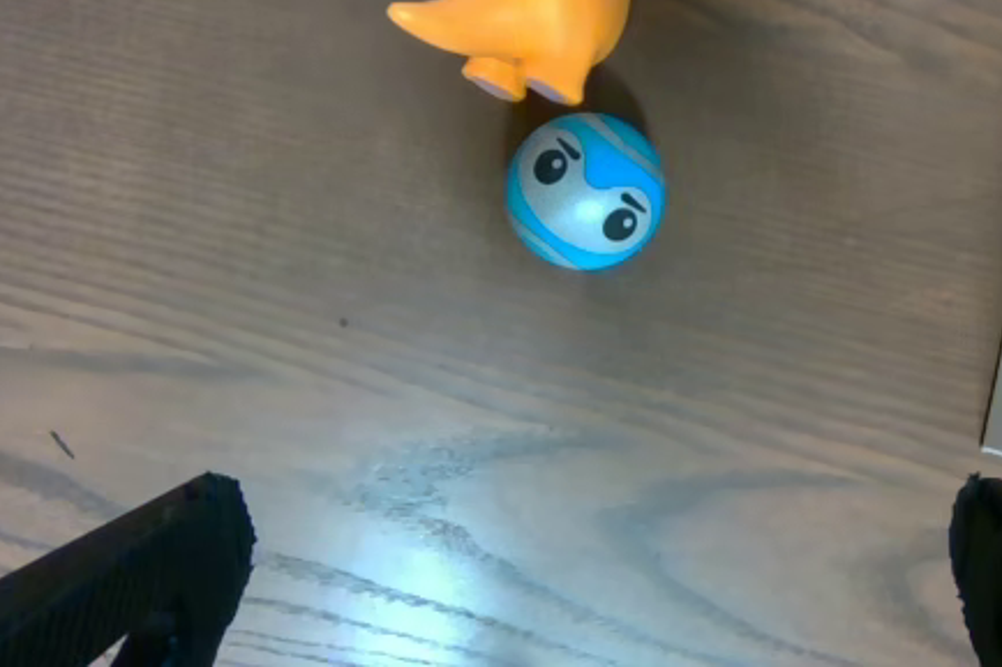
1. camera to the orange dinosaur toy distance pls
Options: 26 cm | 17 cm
26 cm
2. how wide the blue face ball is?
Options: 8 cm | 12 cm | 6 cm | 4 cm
6 cm
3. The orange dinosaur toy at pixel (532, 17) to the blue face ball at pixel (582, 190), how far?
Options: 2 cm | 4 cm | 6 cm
6 cm
